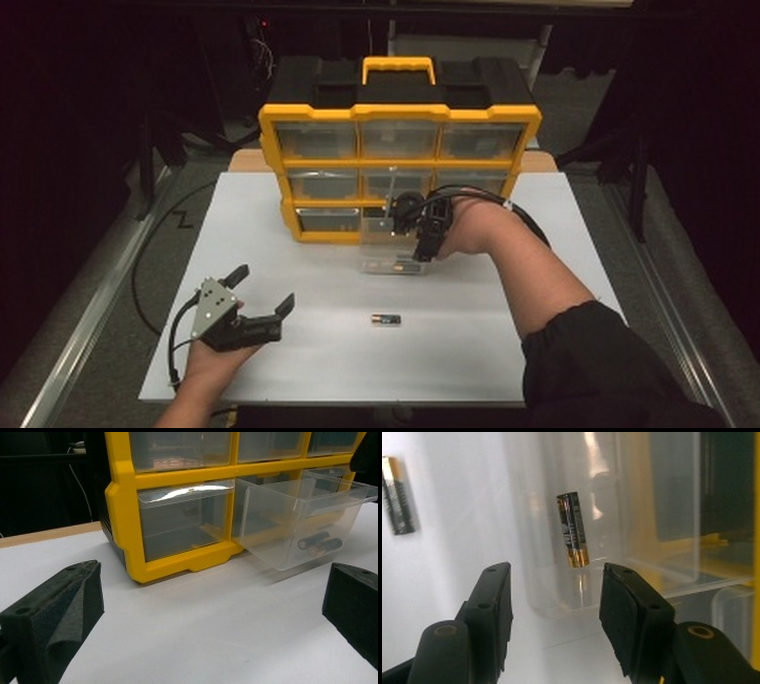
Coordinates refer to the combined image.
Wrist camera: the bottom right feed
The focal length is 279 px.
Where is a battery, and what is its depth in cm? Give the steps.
Pixel: (573, 527)
Edges: (567, 494), (580, 567)
Apparent span = √((580 − 567)² + (567 − 494)²) = 74 px
Real span ≈ 5.2 cm
Depth = focal length × real span ÷ apparent span = 279 × 5.2 ÷ 74 = 19.6 cm
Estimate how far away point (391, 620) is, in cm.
21.0
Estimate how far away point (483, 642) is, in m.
0.077
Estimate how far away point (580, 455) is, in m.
0.207
